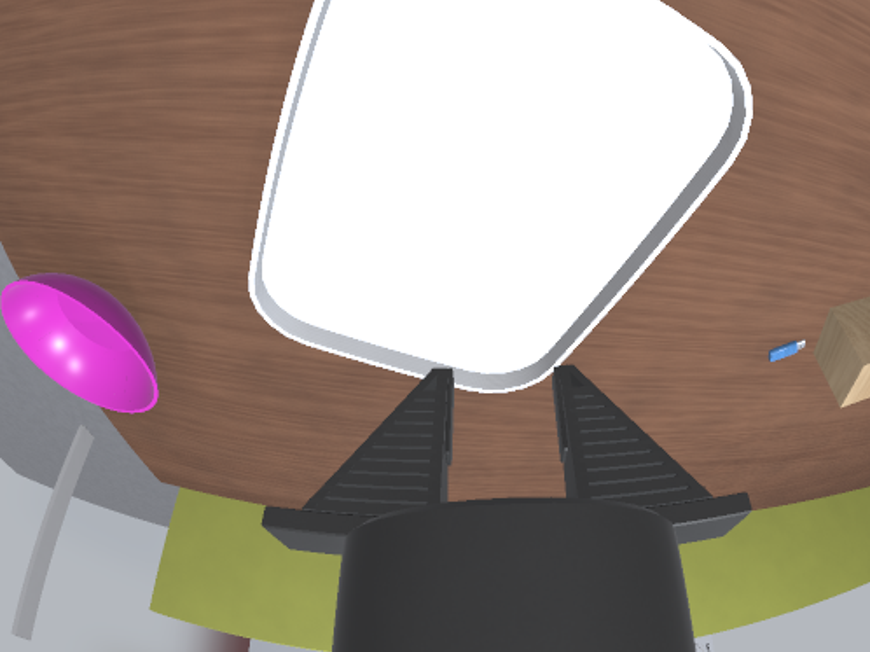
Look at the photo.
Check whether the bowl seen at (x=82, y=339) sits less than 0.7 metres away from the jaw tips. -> yep
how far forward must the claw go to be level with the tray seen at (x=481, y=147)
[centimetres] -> That'd be 9.3 centimetres.
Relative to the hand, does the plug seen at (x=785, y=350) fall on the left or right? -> For the plug seen at (x=785, y=350), it's right.
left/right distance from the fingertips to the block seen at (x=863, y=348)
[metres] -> Looks like 0.236 metres right.
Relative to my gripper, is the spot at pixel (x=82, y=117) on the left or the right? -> Going by the photo, left.
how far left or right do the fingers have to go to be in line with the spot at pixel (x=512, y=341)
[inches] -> From here, 0.4 inches right.
